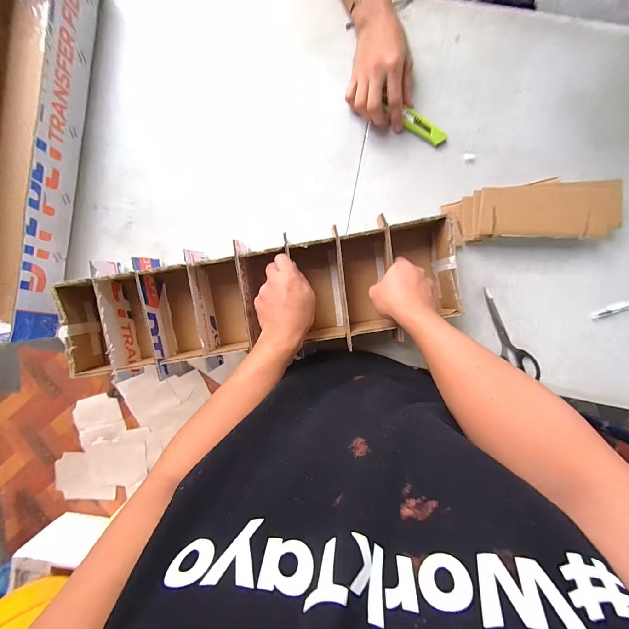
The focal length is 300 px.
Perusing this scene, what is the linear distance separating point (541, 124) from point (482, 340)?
1.234ft

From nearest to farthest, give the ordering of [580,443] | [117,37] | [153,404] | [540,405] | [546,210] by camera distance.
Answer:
[580,443] < [540,405] < [546,210] < [117,37] < [153,404]

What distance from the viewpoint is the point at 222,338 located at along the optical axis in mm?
536

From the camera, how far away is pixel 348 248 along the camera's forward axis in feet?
1.69

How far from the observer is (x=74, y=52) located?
47.9 centimetres

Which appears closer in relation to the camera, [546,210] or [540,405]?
[540,405]

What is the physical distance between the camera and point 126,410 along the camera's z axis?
140.0cm

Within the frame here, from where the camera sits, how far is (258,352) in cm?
38.8

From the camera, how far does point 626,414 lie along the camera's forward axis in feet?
4.71

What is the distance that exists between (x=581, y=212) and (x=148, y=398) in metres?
1.60

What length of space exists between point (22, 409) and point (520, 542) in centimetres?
209.1

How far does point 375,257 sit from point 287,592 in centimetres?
46.0

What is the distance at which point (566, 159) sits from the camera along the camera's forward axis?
510 mm

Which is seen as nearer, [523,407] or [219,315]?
[523,407]

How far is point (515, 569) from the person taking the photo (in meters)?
0.15

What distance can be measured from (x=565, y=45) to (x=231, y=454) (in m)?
0.77

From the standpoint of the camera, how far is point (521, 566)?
15.0cm

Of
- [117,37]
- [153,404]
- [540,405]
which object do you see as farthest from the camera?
[153,404]

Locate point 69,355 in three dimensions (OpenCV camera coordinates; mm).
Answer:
(-392, 66, 478)

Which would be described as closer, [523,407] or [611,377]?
[523,407]

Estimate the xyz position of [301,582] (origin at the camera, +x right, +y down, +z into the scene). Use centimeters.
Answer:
(-0.6, 12.7, 14.2)

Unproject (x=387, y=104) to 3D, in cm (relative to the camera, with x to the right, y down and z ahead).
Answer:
(11.4, -32.9, 46.9)

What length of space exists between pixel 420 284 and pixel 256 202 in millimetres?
333
